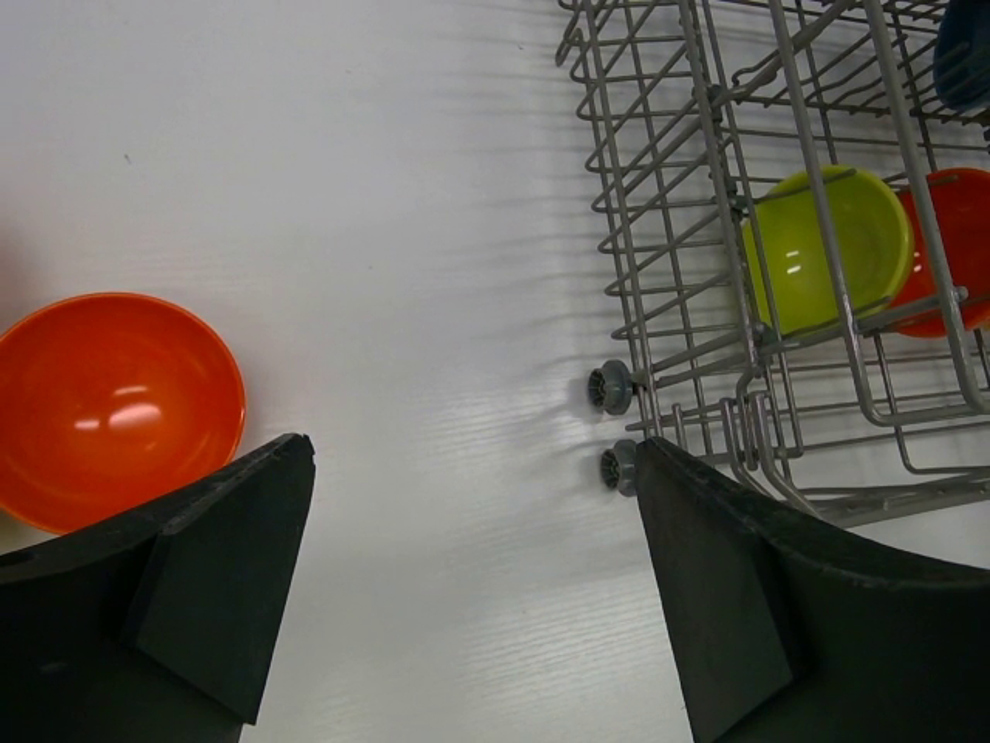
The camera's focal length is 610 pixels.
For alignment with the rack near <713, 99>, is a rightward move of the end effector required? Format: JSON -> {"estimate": true}
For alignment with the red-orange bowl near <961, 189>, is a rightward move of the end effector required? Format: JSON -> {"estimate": true}
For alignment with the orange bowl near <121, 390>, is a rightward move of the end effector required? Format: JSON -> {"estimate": false}
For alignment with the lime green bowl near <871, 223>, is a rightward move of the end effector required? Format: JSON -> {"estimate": true}
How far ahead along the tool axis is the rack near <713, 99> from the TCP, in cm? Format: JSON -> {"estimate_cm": 20.7}
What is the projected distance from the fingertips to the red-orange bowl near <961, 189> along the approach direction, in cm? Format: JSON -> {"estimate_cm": 25.3}
